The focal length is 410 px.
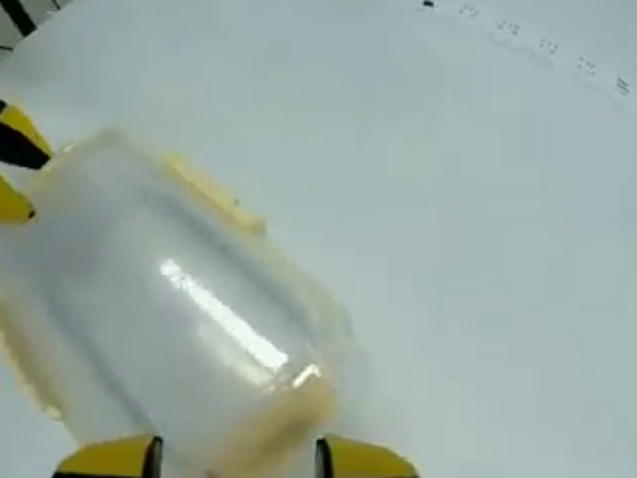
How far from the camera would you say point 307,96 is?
0.947 ft

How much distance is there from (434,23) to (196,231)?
0.937 ft

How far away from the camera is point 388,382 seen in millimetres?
194

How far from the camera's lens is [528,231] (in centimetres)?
22.7

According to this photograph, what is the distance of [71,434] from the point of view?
18.2 cm

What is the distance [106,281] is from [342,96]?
20.9cm

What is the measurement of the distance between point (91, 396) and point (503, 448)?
8.98 inches

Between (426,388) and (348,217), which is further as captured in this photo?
(348,217)

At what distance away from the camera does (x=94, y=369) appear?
0.20 metres

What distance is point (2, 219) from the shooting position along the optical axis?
5.55 inches

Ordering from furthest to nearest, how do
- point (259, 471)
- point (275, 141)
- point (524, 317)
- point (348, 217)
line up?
point (275, 141)
point (348, 217)
point (524, 317)
point (259, 471)

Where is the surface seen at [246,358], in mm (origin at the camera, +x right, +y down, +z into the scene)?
(-36, 62, 203)

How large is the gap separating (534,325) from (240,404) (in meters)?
0.17

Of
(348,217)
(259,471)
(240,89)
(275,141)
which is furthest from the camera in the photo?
(240,89)

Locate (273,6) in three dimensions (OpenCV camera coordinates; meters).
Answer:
(-0.035, -0.235, 0.360)

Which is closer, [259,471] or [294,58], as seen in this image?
[259,471]

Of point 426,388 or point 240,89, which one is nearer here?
point 426,388

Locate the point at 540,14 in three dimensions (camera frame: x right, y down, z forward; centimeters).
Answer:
(25.4, -23.6, 34.2)

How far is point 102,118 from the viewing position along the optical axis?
0.30m

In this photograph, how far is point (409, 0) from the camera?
13.82 inches

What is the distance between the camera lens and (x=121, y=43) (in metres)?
0.36

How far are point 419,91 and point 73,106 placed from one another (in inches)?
12.13

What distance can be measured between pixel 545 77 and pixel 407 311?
247 millimetres
